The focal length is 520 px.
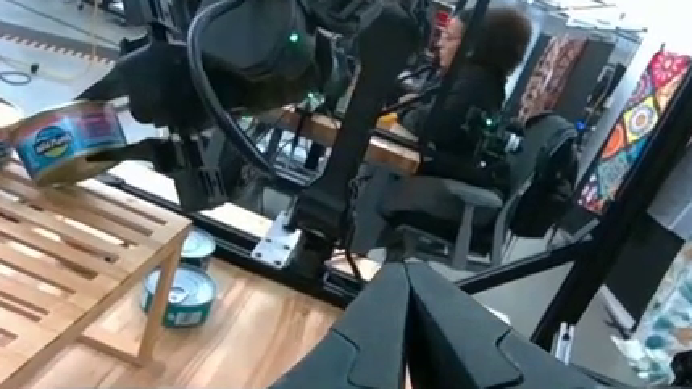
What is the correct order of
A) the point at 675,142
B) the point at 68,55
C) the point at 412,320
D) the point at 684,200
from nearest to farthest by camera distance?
the point at 412,320 < the point at 675,142 < the point at 684,200 < the point at 68,55

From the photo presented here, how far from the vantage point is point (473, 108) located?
187.2 cm

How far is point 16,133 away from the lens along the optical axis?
425mm

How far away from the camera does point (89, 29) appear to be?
16.253ft

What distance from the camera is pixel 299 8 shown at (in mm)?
367

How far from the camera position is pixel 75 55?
172.19 inches

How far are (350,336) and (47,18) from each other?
18.560 ft

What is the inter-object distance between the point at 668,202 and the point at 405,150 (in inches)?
100.41

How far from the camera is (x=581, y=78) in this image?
4.995 meters

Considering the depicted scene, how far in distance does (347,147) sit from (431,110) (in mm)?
1274

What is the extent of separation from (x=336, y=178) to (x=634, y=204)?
39.3cm

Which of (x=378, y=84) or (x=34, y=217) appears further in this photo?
(x=378, y=84)

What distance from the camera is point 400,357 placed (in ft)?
0.221

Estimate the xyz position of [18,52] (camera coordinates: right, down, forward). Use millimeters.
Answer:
(-2462, -1068, 3980)

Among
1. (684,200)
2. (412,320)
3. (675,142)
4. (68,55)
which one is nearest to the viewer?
(412,320)

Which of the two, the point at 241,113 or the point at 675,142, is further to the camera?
the point at 675,142

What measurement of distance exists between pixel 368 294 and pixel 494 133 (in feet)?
6.119

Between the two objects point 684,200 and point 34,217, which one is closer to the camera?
point 34,217

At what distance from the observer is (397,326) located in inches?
2.93

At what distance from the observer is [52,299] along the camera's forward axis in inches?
13.51

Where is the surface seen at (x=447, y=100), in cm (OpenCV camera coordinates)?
(36.6, -33.5, 186.8)

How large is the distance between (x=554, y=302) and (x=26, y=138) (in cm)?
66.4

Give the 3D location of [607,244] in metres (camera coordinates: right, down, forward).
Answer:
(0.351, 0.067, 0.688)
